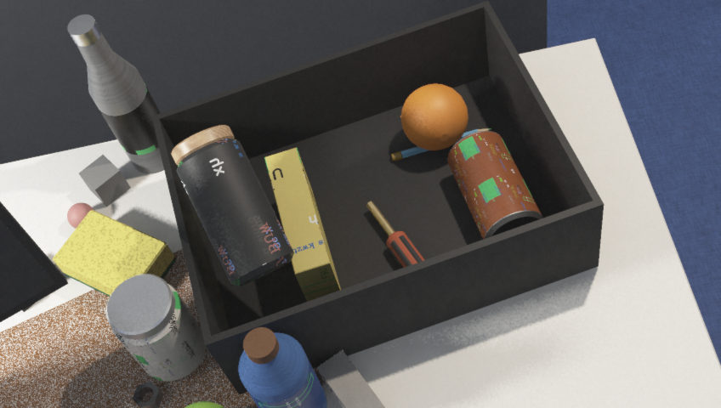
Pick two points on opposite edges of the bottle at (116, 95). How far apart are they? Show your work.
Physical size ≈ 5.9 cm
Endpoints: (97, 107), (142, 79)
Size in the image = sqrt((142 - 97)^2 + (107 - 79)^2) = 53 px
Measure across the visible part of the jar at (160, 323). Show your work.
Physical size ≈ 6.9 cm
Endpoints: (128, 349), (184, 305)
Size in the image = sqrt((184 - 128)^2 + (349 - 305)^2) = 71 px
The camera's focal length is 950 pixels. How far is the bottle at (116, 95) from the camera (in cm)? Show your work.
Depth = focal length * physical size / size in the image = 950 * 5.9 / 53 = 105.8 cm
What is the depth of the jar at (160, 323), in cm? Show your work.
Depth = focal length * physical size / size in the image = 950 * 6.9 / 71 = 92.3 cm
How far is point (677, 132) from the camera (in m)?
1.843
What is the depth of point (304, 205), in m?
1.000
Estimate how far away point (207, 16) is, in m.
1.449
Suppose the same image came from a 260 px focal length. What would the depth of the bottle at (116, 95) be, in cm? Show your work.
Depth = focal length * physical size / size in the image = 260 * 5.9 / 53 = 28.9 cm
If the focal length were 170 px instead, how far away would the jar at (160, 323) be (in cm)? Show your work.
Depth = focal length * physical size / size in the image = 170 * 6.9 / 71 = 16.5 cm
